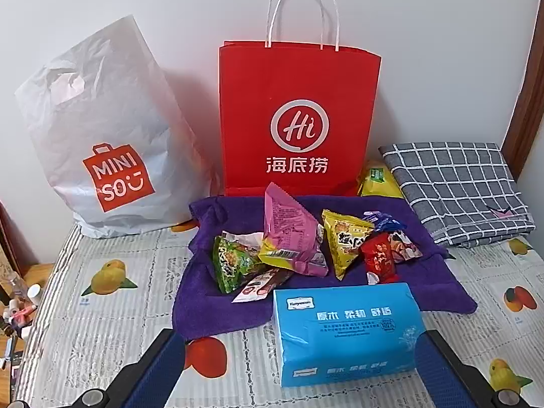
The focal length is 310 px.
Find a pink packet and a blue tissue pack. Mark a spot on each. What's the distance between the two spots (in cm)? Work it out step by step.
Pink packet: pixel (291, 233), depth ≈ 36.2 cm
Blue tissue pack: pixel (346, 334), depth ≈ 28.4 cm
Gap across the image ≈ 11.2 cm
Depth gap = 36.2 - 28.4 = 7.8 cm
Straight-line distance = √(gap across the image² + depth gap²) = √(11.2² + 7.8²) = 13.6 cm
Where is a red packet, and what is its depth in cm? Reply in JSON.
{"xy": [379, 259], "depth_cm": 39.8}
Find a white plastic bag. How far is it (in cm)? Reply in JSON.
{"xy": [104, 140], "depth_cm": 32.6}
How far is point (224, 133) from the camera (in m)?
0.41
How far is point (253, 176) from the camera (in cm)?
47.0
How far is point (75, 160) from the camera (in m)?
0.34
